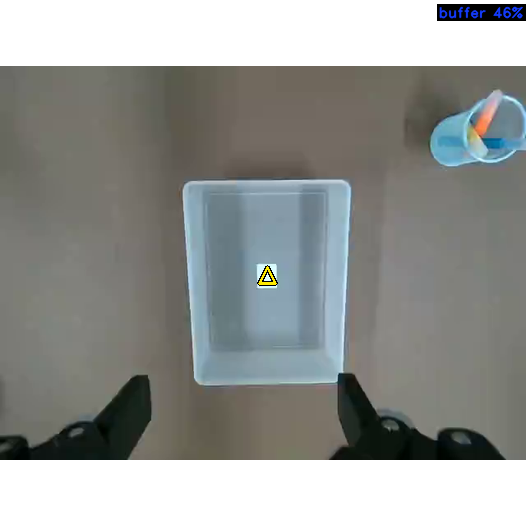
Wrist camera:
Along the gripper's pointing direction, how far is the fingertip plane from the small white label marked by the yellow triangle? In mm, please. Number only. 427
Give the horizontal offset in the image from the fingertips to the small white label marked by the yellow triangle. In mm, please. right by 13
